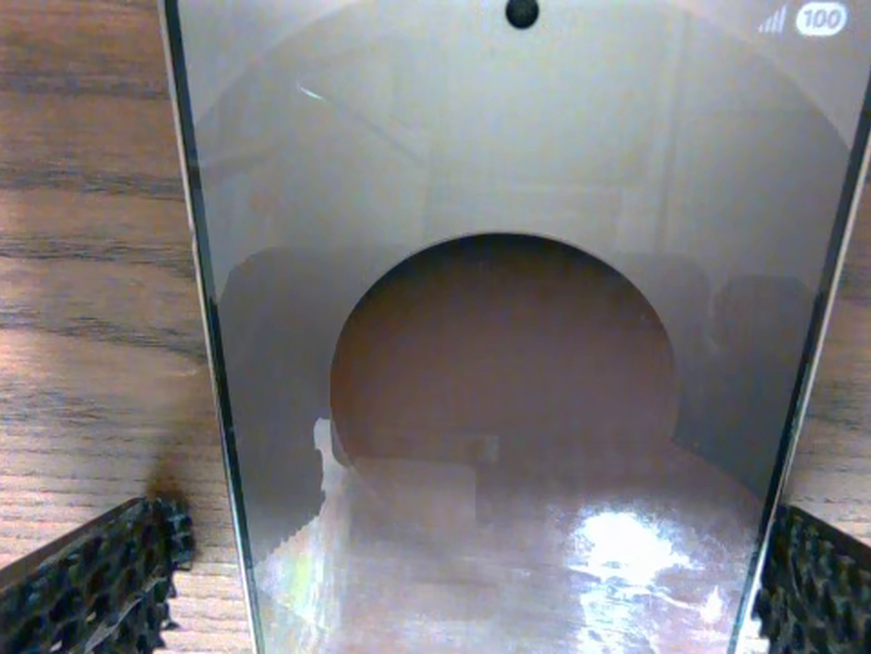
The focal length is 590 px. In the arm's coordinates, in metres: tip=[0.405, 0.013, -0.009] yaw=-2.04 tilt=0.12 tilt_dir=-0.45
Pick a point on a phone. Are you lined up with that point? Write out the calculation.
Phone: at (519, 327)
Spot straight below the gripper: (473, 536)
Offset right in the picture ≈ 0.006 m
Offset up in the picture ≈ 0.037 m
Picture right, in the arm's axes = (cos(yaw), sin(yaw)) = (cos(-2.04), sin(-2.04)) = (-0.452, -0.892)
Picture up, in the arm's axes = (-sin(yaw), cos(yaw)) = (0.892, -0.452)
Move = offset right × picture right + offset up × picture up = 0.006 × (-0.452, -0.892) + 0.037 × (0.892, -0.452) = (0.030, -0.022) m
Target = tip + move = (0.405, 0.013) + (0.030, -0.022) = (0.435, -0.009) m
Distance to move = √(0.030² + (-0.022)²) = 0.037 m
Lined up (within 0.02 m)? 0.037 ≥ 0.02, so no
